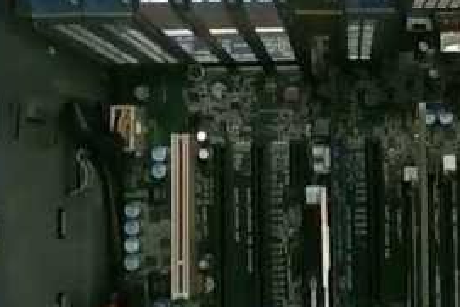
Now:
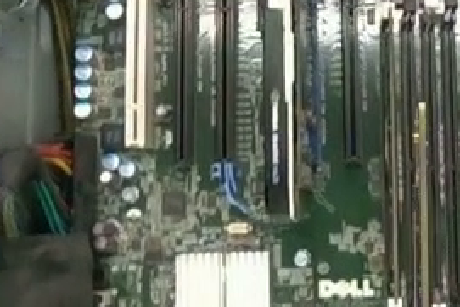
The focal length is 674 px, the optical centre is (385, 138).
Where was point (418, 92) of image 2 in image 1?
[437, 242]
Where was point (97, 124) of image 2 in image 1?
[144, 273]
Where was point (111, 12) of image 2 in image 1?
[156, 172]
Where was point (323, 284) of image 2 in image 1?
out of view
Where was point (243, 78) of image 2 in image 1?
[277, 229]
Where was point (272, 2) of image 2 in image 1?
[309, 191]
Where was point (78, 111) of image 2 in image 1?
[128, 263]
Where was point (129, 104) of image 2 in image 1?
[175, 260]
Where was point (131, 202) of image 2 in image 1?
out of view
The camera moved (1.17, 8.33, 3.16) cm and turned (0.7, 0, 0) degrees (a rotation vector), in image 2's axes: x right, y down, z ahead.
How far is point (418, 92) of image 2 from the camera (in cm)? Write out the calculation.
Match in image 1: (437, 242)
Lens distortion: small
Without the rotation = (437, 242) rotated by (-0.7, 0, 0) degrees = (437, 250)
Parallax in y = 250 - 92 = 158 px
Pixels from centre = 250 - 138 = 112 px
Depth = (focal length × move down - pixels from centre × move ahead) / parallax = (674 × 8.33 - 112 × 3.16) / 158 = (5614.42 - 353.92) / 158 = 5260.5 / 158 = 33.3 cm
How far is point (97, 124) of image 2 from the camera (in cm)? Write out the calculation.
Match in image 1: (144, 273)
Lens distortion: small
Without the rotation = (144, 273) rotated by (-0.7, 0, 0) degrees = (143, 282)
Parallax in y = 282 - 124 = 158 px
Pixels from centre = 282 - 138 = 144 px
Depth = (focal length × move down - pixels from centre × move ahead) / parallax = (674 × 8.33 - 144 × 3.16) / 158 = (5614.42 - 455.04) / 158 = 5159.38 / 158 = 32.7 cm
